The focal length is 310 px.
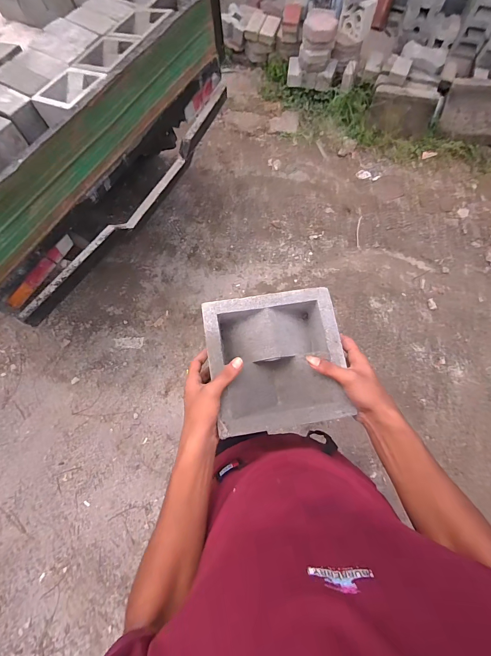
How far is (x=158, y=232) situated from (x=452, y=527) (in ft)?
6.344

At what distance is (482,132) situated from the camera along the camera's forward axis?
1.853 metres

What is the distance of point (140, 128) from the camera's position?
1.219 meters

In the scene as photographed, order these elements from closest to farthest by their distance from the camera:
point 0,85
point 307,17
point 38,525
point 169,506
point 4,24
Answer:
point 169,506 < point 0,85 < point 38,525 < point 4,24 < point 307,17

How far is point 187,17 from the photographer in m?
1.135

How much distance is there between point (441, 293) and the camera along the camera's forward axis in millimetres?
1764

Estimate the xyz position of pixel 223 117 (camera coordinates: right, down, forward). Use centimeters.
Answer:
(-16.2, -153.2, 225.9)

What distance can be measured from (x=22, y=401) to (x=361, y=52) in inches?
114.95

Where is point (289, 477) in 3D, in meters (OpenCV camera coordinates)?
(0.056, 0.189, 0.393)

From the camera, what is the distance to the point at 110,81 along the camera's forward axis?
0.985 m

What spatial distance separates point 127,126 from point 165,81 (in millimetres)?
264

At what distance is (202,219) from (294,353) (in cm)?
169.2

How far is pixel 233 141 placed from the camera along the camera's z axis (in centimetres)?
220.7

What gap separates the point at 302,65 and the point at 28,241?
212.4 centimetres

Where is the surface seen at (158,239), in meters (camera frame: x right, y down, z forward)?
(-0.543, -0.551, 1.922)

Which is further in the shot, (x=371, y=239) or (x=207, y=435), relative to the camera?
(x=371, y=239)

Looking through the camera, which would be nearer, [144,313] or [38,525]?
[38,525]

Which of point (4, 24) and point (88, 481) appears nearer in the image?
point (88, 481)

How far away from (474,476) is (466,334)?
0.710m

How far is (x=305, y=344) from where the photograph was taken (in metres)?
0.520

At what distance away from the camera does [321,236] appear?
1916 millimetres

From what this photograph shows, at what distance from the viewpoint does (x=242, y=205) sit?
6.609 feet

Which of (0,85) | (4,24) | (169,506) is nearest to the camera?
(169,506)
